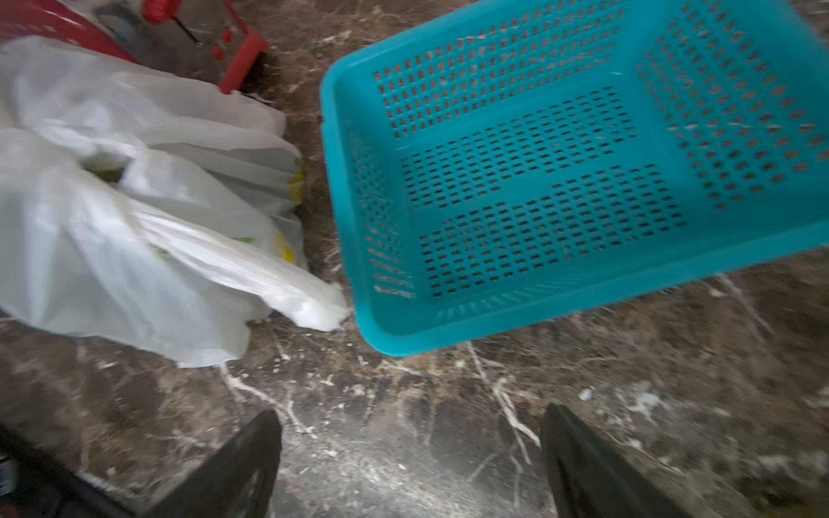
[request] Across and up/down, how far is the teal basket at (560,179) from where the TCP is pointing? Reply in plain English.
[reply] 156 millimetres to the right and 18 millimetres up to line up with the teal basket at (560,179).
